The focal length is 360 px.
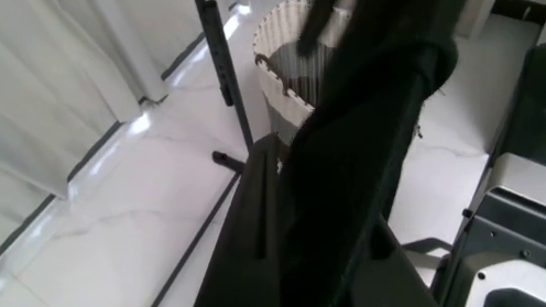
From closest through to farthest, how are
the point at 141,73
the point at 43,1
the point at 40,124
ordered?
the point at 43,1, the point at 40,124, the point at 141,73

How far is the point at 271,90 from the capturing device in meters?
0.968

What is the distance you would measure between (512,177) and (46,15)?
1.257 meters

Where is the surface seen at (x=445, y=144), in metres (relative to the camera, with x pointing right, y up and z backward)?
(0.621, 0.031, -1.305)

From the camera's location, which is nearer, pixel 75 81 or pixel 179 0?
pixel 75 81

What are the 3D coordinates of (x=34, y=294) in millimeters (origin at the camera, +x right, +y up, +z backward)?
(-788, -467, -1151)

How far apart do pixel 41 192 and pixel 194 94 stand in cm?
69.7

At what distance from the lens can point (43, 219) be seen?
1284 millimetres

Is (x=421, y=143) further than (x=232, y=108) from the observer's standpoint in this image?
No

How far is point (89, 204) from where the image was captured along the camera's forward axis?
1310 mm

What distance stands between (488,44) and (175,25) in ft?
4.380

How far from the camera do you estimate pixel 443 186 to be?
4.013ft

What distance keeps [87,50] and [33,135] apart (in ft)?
1.138

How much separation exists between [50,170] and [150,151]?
35.5 cm

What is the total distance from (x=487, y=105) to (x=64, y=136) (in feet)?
5.219

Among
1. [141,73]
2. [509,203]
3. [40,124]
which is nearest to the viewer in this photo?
[509,203]

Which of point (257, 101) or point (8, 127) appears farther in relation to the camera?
point (257, 101)

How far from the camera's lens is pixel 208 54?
1.666m

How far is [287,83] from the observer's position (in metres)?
1.343

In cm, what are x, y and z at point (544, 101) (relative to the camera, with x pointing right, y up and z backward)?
(34.6, 6.6, -46.3)

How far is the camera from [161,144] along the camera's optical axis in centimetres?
142.5

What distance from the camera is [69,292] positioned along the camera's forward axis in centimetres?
114.5

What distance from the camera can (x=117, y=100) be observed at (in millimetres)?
1375
